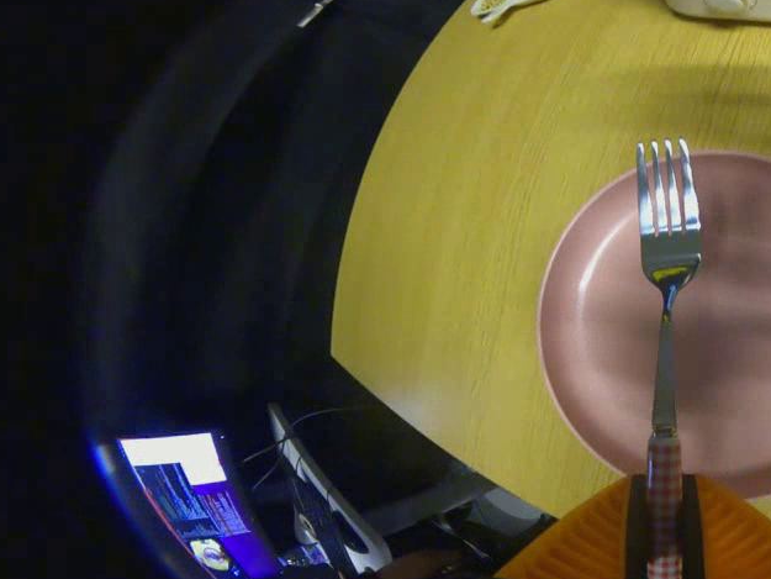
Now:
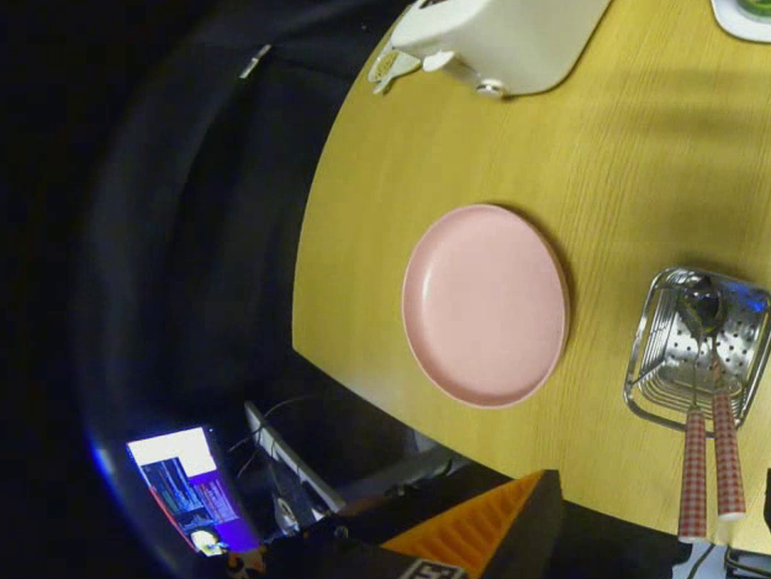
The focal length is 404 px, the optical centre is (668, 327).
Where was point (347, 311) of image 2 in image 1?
[415, 316]
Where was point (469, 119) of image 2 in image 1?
[654, 49]
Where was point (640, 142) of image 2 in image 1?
out of view
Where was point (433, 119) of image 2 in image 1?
[586, 48]
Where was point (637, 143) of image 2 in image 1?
out of view
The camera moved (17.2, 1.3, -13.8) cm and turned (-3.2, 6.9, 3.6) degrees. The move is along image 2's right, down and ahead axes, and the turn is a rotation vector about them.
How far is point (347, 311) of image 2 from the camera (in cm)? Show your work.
Match in image 1: (415, 316)
Lens distortion: too large to triangulate
Depth by eye ≈ 44.1 cm
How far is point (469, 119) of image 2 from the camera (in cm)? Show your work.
Match in image 1: (654, 49)
Lens distortion: too large to triangulate
Depth by eye ≈ 36.2 cm
